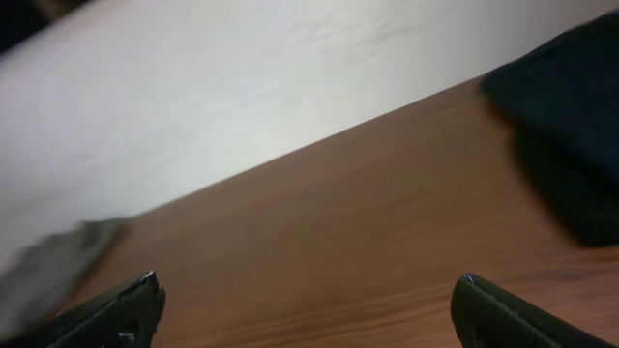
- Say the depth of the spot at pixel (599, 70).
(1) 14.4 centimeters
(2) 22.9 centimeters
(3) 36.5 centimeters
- 3
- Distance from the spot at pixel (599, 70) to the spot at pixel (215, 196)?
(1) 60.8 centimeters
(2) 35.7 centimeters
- 1
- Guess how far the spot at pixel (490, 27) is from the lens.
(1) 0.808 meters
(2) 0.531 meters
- 2
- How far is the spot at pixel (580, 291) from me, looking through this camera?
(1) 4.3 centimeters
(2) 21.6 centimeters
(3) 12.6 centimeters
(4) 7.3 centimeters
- 2
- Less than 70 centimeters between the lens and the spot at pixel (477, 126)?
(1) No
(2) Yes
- 2
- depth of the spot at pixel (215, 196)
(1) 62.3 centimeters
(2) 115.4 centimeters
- 1
